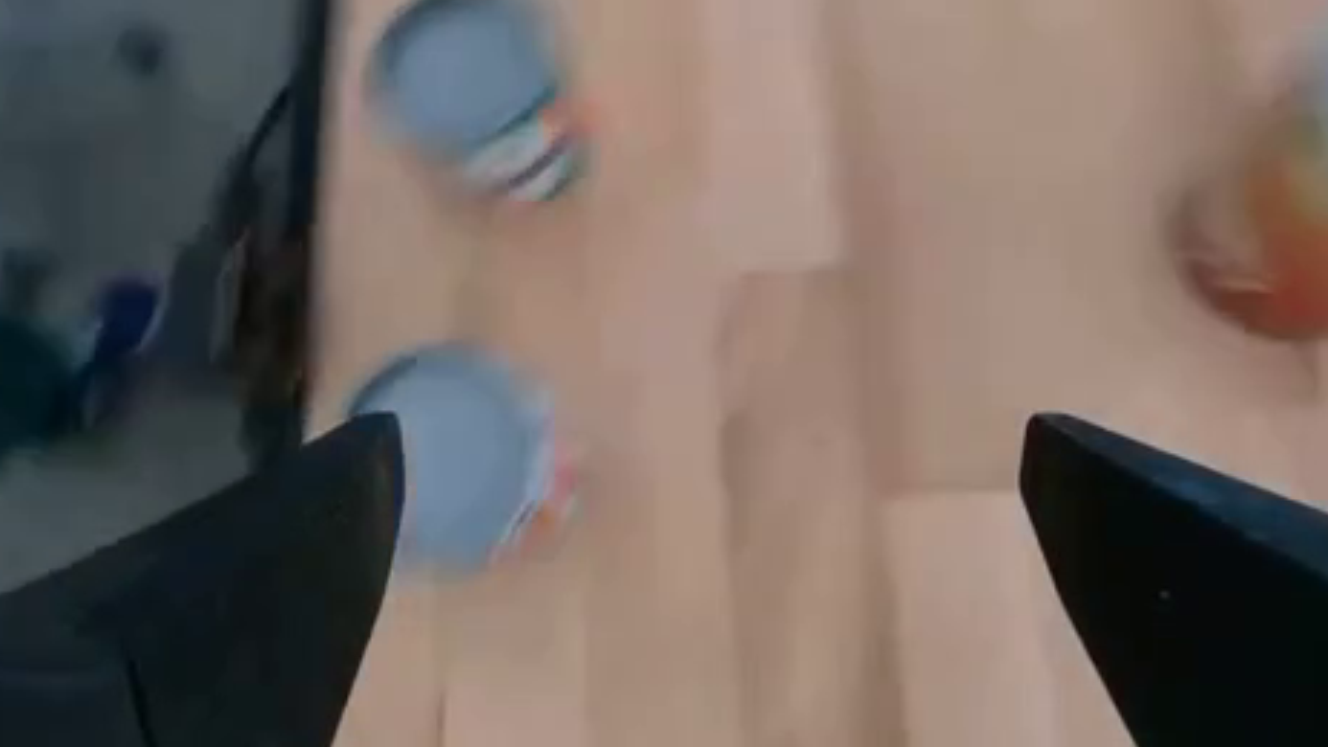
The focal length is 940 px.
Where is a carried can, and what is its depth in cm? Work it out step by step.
Pixel: (490, 472)
Edge pixels: (431, 345), (501, 555)
Apparent size = √((501 − 431)² + (555 − 345)²) = 221 px
True size ≈ 6.4 cm
Distance from the camera = focal length × true size ÷ apparent size = 940 × 6.4 ÷ 221 = 27.2 cm
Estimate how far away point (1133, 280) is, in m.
0.300
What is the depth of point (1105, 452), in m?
0.093
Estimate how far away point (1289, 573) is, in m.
0.069
